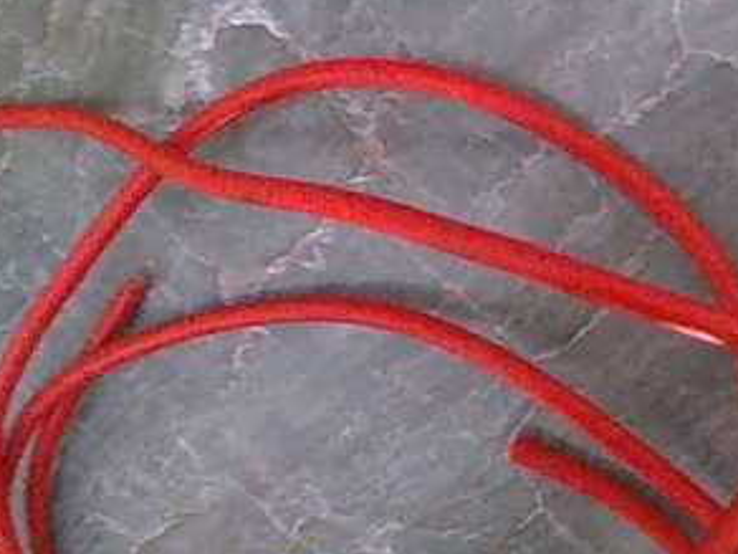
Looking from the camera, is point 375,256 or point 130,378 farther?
point 130,378

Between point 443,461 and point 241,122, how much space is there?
5.0cm

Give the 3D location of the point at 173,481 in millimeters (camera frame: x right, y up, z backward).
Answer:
(-28, -29, -149)

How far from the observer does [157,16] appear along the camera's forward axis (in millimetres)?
129

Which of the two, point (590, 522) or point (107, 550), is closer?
point (590, 522)

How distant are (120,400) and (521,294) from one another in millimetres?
64

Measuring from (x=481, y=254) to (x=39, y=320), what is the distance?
68 mm

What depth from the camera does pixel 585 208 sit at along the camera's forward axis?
0.363 ft

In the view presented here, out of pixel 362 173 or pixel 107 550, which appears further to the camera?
pixel 107 550

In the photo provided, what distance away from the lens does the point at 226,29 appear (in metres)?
0.125

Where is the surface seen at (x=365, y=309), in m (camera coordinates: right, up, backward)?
(0.000, -0.004, -0.123)

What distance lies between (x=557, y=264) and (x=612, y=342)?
0.039 ft

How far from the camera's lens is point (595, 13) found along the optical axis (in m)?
0.104

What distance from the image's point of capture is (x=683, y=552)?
0.114 metres

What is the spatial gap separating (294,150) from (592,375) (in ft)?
0.151

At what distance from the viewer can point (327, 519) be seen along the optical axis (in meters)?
0.139

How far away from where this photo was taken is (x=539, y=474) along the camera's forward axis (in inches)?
4.81

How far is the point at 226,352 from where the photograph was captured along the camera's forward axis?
13.9cm

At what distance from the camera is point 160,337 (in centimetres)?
13.8

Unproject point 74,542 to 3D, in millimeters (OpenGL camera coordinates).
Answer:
(-45, -41, -161)
